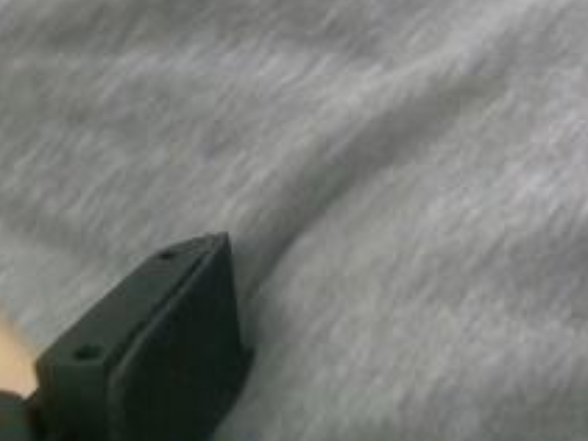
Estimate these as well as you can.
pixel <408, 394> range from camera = 3.1 inches
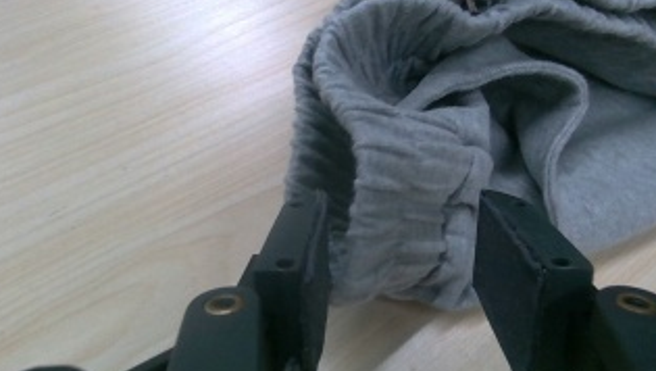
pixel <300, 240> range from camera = 3.2 inches
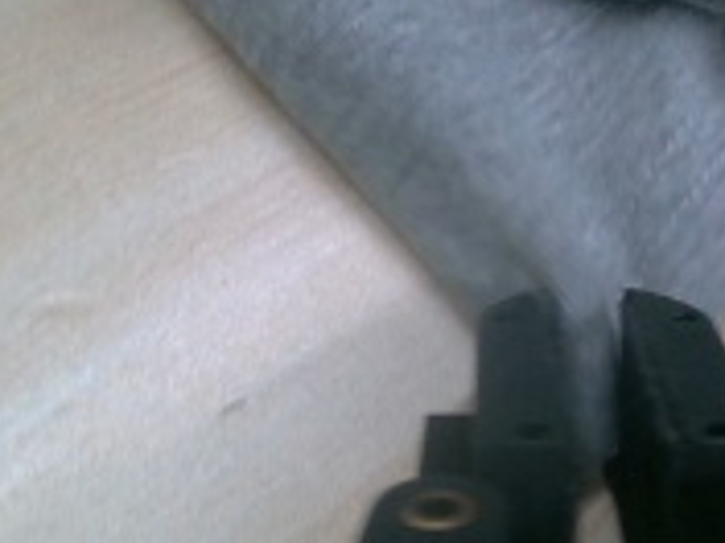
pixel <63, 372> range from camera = 4.4 inches
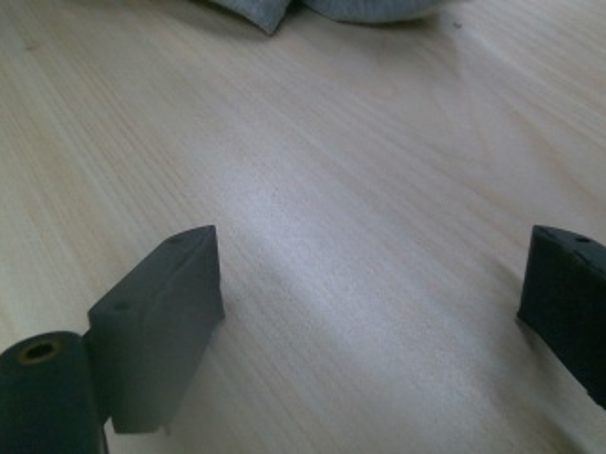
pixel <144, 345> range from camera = 2.5 inches
